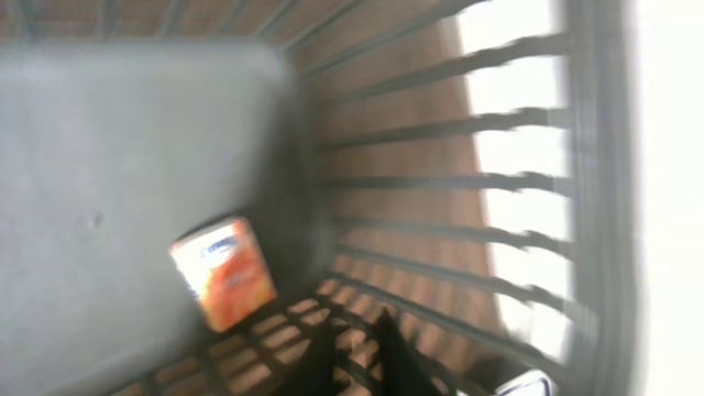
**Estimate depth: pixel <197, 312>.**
That's 285 mm.

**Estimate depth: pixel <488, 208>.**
That's 221 mm.

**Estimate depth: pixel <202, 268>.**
That's 271 mm.

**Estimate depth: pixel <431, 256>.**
That's 264 mm.

